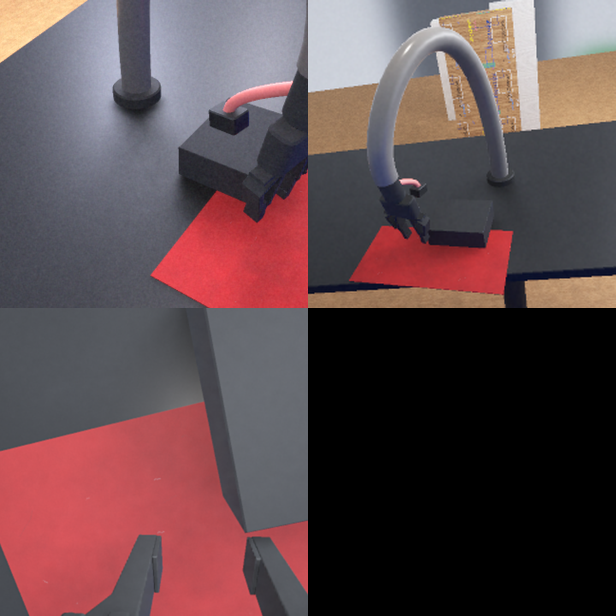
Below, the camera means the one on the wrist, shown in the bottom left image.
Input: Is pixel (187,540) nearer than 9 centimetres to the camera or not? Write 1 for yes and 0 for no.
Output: 0
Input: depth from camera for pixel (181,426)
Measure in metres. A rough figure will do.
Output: 0.13 metres
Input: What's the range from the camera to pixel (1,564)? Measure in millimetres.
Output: 167 millimetres
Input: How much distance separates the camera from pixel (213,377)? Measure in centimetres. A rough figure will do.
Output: 8 centimetres
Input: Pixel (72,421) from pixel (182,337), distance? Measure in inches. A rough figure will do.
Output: 4 inches
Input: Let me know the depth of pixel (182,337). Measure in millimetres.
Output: 119 millimetres
